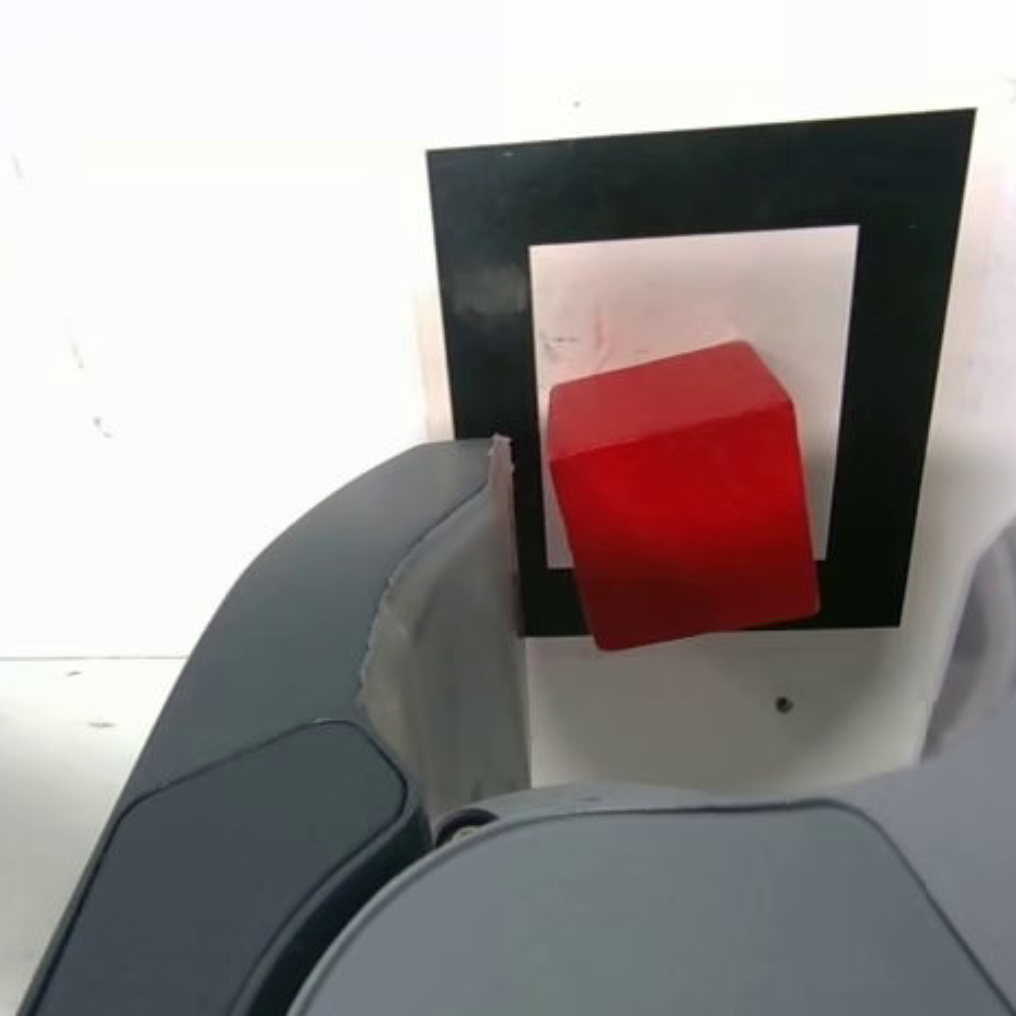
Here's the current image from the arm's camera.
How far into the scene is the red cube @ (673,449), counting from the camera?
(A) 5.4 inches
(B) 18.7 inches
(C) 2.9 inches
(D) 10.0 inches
(A) 5.4 inches
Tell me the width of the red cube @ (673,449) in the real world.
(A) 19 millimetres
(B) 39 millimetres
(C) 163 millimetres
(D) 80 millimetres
(B) 39 millimetres
